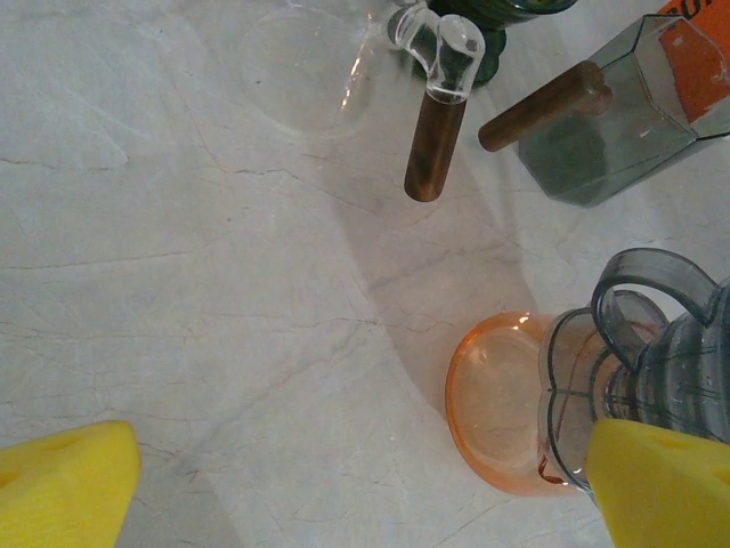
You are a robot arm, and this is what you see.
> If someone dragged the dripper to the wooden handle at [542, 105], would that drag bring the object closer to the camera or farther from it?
Farther
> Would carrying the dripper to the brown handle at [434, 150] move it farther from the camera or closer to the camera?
Farther
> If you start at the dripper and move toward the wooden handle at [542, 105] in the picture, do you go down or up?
Up
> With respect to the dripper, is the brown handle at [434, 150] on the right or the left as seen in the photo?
Left
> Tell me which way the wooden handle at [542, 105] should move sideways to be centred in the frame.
Left
